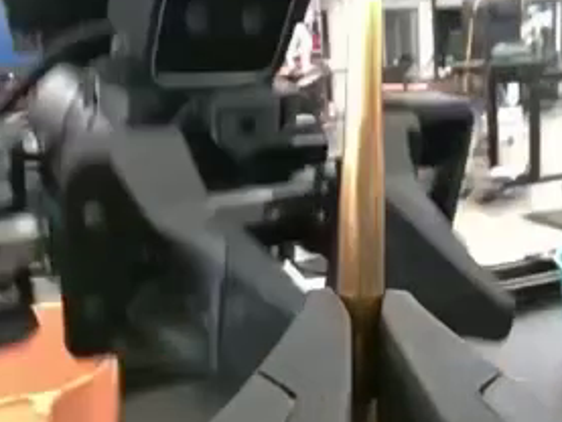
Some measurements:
Prompt: Is the spot at pixel <250, 199> more remote from the camera than the spot at pixel <487, 301>?
Response: Yes.

Prompt: Which has more distance from the camera: the spot at pixel <540, 414> or the spot at pixel <402, 147>?
Response: The spot at pixel <402, 147>.

Prompt: Depth comparison between the spot at pixel <3, 390> and the spot at pixel <433, 110>: which is farther?
Response: The spot at pixel <3, 390>.

Prompt: How far back from the lens is the spot at pixel <228, 181>?
Response: ~7.9 inches.

Prompt: I want to know how far the spot at pixel <402, 147> is from the spot at pixel <487, 301>.
Response: ~2.5 inches.

Prompt: What distance is there between the spot at pixel <433, 110> and the spot at pixel <228, 181>?
Response: ~3.0 inches.

